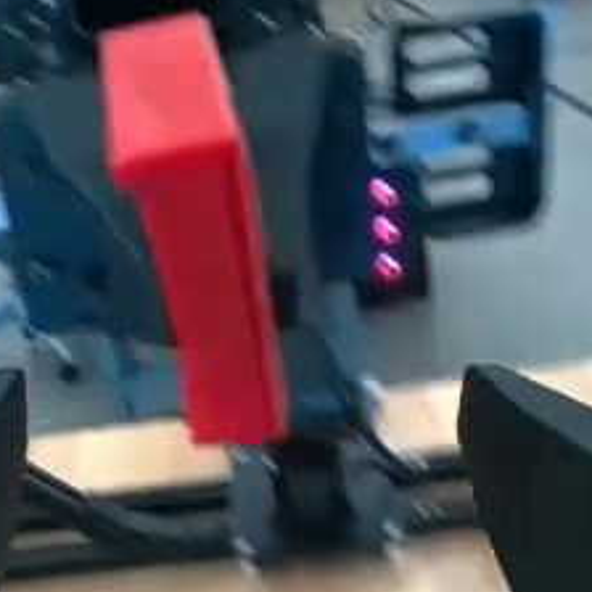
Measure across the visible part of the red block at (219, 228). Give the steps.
True size ~ 1.5 cm
Edges: (153, 248), (257, 217)
Apparent size = sqrt((257 - 153)**2 + (248 - 217)**2) = 109 px
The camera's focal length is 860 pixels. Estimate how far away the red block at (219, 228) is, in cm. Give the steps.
Depth = focal length * true size / apparent size = 860 * 1.5 / 109 = 11.8 cm
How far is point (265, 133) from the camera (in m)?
0.178
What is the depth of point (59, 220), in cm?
19.3
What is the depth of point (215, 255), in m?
0.122
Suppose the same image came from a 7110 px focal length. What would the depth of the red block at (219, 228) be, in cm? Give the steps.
Depth = focal length * true size / apparent size = 7110 * 1.5 / 109 = 97.8 cm
